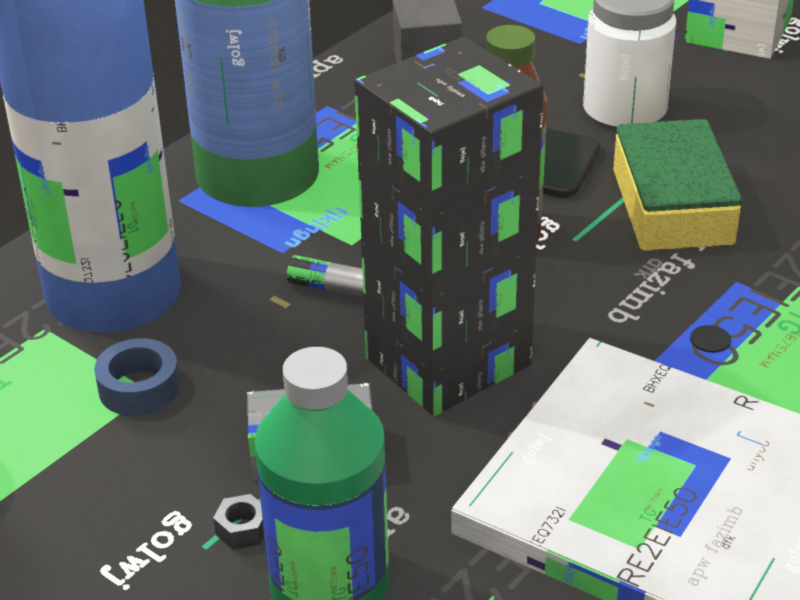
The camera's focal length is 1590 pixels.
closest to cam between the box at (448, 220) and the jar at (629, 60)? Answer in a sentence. Between the box at (448, 220) and the jar at (629, 60), the one that comes first in depth is the box.
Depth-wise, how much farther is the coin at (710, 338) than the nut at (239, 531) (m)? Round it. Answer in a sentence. Relative to the nut at (239, 531), the coin at (710, 338) is further back by 0.13 m.
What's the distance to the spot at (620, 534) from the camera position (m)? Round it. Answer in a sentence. The z-distance from the camera to the spot at (620, 534) is 0.84 m.
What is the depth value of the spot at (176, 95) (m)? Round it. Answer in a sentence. The estimated depth of the spot at (176, 95) from the camera is 2.73 m.
